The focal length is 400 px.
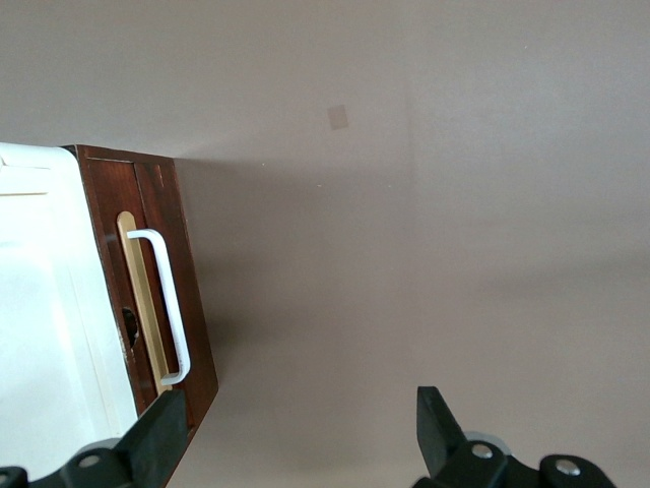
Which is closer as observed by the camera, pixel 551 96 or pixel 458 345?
pixel 551 96

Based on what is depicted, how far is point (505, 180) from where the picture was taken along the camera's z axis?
542 mm

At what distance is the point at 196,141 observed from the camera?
21.21 inches

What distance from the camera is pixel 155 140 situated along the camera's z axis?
53.9cm

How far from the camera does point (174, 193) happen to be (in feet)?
1.74

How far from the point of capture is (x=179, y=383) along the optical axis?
46.6 centimetres

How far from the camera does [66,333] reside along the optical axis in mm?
302

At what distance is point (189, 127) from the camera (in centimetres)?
53.5

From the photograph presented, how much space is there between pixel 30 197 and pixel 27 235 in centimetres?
2.9

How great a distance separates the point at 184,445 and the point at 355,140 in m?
0.46

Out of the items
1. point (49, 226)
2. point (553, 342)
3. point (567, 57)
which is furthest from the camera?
point (553, 342)

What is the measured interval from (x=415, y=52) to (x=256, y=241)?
0.33 metres

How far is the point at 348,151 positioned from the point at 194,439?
50.5cm

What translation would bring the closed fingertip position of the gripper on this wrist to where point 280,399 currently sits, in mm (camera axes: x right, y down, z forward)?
(-61, 178, 444)

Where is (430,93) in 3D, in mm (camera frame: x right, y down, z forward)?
(136, -208, 522)

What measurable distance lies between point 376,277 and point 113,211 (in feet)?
1.13

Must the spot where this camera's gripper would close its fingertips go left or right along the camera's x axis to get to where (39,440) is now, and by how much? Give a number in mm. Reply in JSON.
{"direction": "left", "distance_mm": 184}

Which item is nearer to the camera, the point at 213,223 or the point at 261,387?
the point at 213,223

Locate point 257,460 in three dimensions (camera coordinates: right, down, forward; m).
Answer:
(-0.113, 0.337, 0.628)

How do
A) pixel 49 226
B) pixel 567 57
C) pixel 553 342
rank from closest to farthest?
pixel 49 226
pixel 567 57
pixel 553 342

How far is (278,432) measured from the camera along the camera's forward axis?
24.36 inches

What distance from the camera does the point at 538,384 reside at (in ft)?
1.96

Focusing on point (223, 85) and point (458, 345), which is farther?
point (458, 345)

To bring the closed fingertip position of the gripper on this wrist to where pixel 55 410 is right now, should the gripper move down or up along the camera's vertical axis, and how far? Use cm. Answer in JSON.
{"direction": "down", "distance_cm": 6.3}

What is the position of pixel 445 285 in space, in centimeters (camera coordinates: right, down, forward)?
(17.0, 5.2, 57.1)

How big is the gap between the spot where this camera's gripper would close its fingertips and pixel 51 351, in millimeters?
226

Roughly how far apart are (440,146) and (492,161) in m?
0.07
